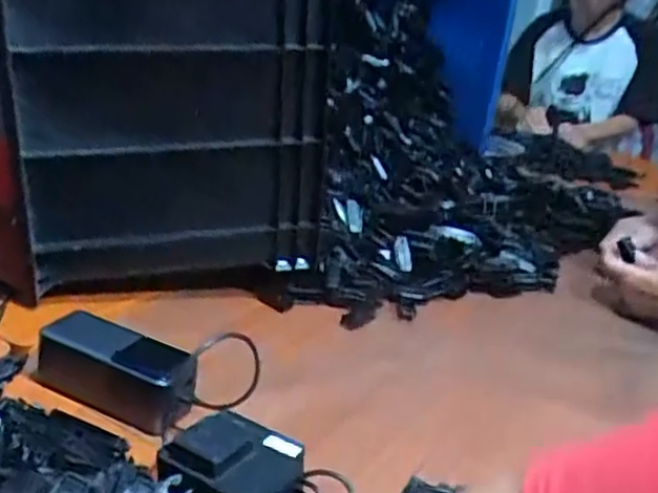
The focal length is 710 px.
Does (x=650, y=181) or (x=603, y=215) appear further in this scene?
(x=650, y=181)

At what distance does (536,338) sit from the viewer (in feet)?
2.835

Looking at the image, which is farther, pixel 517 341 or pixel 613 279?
pixel 613 279

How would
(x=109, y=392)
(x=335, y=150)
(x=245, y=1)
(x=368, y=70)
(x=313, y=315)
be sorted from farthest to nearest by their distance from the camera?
(x=368, y=70) > (x=335, y=150) > (x=313, y=315) > (x=245, y=1) > (x=109, y=392)

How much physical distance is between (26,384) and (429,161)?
34.36 inches

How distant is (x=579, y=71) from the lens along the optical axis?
273.9cm

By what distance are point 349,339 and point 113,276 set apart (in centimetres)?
25.8

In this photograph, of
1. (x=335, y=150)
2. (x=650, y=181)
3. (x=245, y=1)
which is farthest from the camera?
(x=650, y=181)

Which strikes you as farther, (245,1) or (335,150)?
(335,150)

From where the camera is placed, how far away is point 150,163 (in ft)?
2.399

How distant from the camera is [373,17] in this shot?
1.488m

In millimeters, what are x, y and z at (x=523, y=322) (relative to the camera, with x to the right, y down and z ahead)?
(238, 93, 884)

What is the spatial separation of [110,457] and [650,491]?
1.195 feet

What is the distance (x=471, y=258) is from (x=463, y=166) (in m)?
0.423

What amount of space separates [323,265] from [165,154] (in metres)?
0.240

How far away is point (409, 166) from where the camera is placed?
1254mm

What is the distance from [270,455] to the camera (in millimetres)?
474

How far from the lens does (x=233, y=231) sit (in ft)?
2.542

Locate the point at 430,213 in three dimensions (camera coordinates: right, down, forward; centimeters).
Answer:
(15.8, -5.1, 111.3)

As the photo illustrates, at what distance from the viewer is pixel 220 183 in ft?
2.399

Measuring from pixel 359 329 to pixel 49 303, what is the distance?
32.8 cm

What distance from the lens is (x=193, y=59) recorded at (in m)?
0.776

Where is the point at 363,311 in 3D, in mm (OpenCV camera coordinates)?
(39, 74, 817)
